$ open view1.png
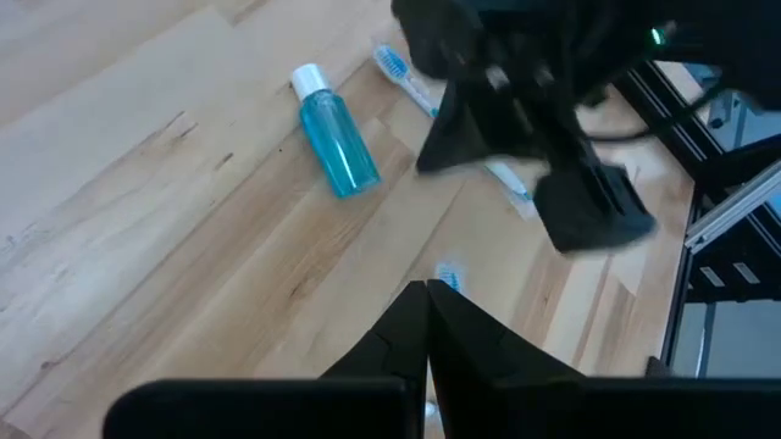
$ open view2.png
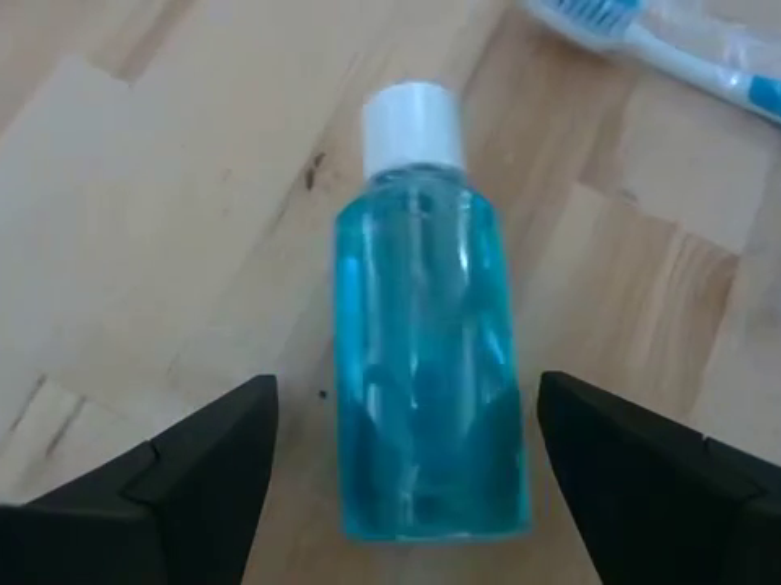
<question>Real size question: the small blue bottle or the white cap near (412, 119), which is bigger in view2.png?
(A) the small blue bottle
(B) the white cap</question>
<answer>A</answer>
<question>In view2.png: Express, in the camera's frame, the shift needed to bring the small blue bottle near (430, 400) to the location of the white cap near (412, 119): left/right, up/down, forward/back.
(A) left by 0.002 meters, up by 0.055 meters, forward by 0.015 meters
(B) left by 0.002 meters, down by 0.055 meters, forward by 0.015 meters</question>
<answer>A</answer>
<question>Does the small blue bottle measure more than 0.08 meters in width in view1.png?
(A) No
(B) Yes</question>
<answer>A</answer>
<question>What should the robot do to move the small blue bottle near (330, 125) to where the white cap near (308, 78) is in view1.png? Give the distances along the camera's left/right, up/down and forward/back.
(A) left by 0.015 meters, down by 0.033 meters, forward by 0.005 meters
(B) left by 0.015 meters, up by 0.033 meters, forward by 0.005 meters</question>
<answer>B</answer>
